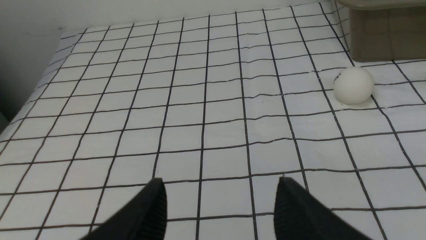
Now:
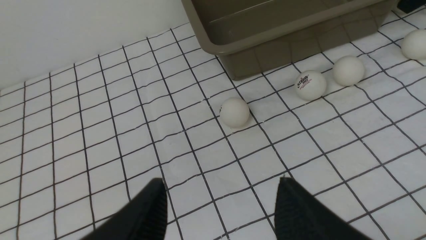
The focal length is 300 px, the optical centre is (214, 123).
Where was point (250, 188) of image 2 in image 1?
[354, 171]
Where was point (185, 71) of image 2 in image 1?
[296, 43]
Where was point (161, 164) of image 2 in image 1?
[246, 118]
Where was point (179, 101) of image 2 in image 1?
[282, 67]
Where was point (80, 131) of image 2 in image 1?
[171, 71]
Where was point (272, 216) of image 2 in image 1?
[381, 211]
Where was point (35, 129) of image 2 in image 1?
[130, 60]
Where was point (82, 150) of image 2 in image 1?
[168, 87]
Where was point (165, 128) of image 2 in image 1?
[259, 88]
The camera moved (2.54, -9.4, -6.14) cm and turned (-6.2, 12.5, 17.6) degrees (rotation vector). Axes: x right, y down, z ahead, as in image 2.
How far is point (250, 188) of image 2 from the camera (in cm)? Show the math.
Same point in image 1: (354, 171)
Lens distortion: small
Corrected for the turn = (354, 171) rotated by (6.2, -12.5, -17.6) degrees = (283, 105)
Disparity in y = 105 - 188 = -83 px
Pixels from centre = 105 - 123 = -18 px
Depth = (focal length * move down - pixels from centre * move ahead) / disparity = (300 * (-9.4) - (-18) * (-6.14)) / (-83) = (-2820 - 110.52) / (-83) = -2930.52 / (-83) = 35.3 cm
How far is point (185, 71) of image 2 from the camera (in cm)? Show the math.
Same point in image 1: (296, 43)
Lens distortion: small
Corrected for the turn = (296, 43) rotated by (6.2, -12.5, -17.6) degrees = (198, -2)
Disparity in y = -2 - 71 = -73 px
Pixels from centre = -2 - 123 = -125 px
Depth = (focal length * move down - pixels from centre * move ahead) / disparity = (300 * (-9.4) - (-125) * (-6.14)) / (-73) = (-2820 - 767.5) / (-73) = -3587.5 / (-73) = 49.1 cm
